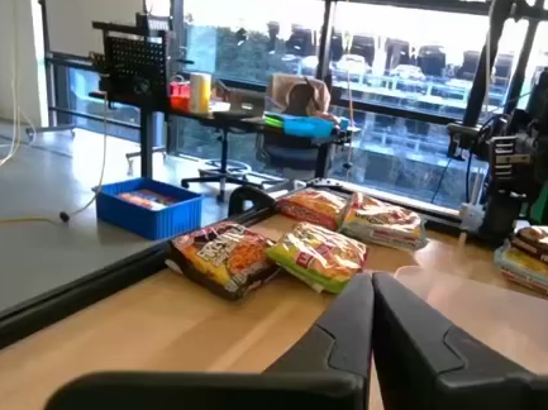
Find which of the black Maruchan noodle packet near (218,257) and the lime chili shrimp packet near (384,224) lies farther from the camera. Tell me briefly. The lime chili shrimp packet is the farther one.
How long do you think the lime chili shrimp packet near (384,224) is? Measure in millimetres. Tell me briefly. Around 133mm, longest side.
